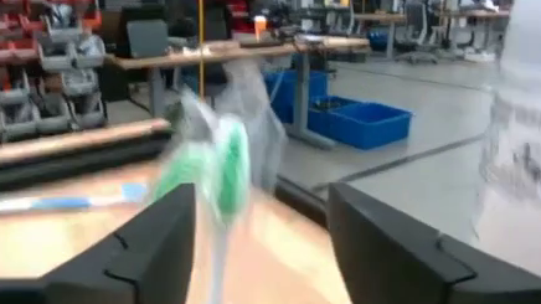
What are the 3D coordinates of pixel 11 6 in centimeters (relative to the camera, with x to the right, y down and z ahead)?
(-118.3, -66.4, 166.8)

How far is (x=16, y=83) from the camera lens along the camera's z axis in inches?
69.48

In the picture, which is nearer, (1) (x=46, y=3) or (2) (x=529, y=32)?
(2) (x=529, y=32)

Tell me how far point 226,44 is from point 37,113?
120.7 cm

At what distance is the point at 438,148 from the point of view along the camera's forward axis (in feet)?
9.881

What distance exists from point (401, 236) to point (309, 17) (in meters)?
5.113

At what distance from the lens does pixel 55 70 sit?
1781 mm

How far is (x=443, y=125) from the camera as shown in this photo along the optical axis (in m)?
3.511

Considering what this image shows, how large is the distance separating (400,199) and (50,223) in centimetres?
209.6

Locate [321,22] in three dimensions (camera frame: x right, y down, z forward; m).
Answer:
(0.640, -1.634, 5.094)

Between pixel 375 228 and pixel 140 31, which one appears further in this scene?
pixel 140 31

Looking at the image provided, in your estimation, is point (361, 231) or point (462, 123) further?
point (462, 123)

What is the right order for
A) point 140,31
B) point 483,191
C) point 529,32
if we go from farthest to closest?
point 140,31, point 483,191, point 529,32

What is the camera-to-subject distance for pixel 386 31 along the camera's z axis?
5.638m

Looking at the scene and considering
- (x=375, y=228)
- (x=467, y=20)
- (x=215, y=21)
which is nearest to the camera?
(x=375, y=228)

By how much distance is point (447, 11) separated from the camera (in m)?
5.462

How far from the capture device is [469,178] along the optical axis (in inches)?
100.27

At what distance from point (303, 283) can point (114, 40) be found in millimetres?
1989

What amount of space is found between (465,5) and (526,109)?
6130 millimetres

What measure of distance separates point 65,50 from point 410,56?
493.3cm

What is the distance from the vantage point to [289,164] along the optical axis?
269.5cm

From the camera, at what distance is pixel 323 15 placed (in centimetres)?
496.1

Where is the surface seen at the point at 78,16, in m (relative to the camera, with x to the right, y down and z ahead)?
(-0.928, -0.655, 1.812)
